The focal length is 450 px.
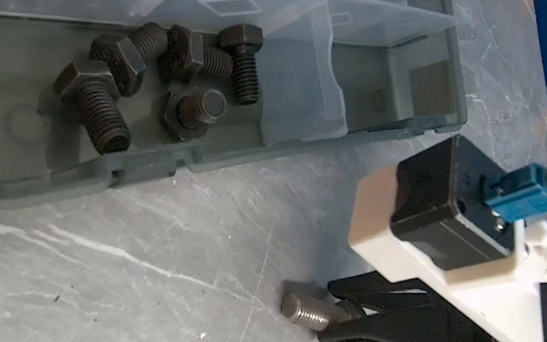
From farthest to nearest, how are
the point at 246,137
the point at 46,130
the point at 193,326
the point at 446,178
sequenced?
the point at 246,137
the point at 193,326
the point at 46,130
the point at 446,178

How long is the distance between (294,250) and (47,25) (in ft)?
0.54

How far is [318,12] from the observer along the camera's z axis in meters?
0.21

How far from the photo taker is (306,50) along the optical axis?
0.22 metres

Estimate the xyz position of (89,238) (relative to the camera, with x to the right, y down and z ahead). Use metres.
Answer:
(-0.077, 0.026, 0.180)

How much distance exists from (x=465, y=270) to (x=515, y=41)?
0.47m

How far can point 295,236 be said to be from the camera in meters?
0.26

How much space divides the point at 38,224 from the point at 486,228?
0.521ft

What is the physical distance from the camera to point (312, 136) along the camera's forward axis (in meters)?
0.22

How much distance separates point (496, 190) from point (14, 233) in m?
0.17

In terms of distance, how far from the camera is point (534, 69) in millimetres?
581

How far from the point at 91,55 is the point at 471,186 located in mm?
147

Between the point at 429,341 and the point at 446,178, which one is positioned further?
the point at 429,341

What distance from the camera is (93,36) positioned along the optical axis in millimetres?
188

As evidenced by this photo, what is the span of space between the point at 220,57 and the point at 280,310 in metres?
0.13

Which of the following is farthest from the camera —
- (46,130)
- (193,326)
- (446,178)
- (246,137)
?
(246,137)

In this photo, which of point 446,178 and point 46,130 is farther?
point 46,130

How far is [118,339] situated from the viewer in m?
0.18

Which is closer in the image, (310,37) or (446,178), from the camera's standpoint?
(446,178)

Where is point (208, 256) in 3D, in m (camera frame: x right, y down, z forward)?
(-0.033, 0.040, 0.220)

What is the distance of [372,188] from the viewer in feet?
0.55

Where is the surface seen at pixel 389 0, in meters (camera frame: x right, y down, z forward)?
(0.065, -0.091, 0.265)

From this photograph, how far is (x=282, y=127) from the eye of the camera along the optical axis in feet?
0.78
